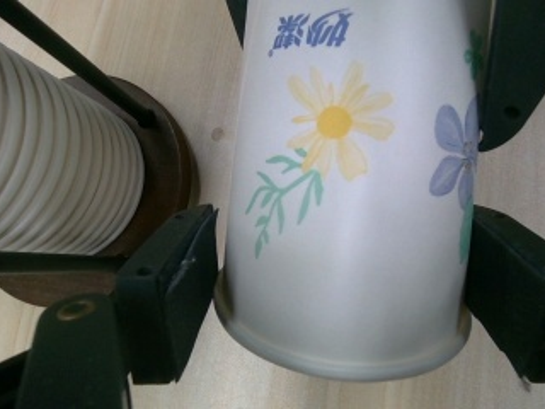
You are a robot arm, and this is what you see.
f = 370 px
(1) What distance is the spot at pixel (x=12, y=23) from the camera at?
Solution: Approximately 104 mm
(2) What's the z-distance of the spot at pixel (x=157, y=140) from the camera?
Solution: Approximately 167 mm
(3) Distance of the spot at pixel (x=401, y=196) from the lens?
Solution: Approximately 60 mm
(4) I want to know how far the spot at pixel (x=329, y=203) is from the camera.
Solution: Approximately 61 mm
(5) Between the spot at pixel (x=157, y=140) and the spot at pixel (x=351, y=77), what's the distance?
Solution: Approximately 126 mm
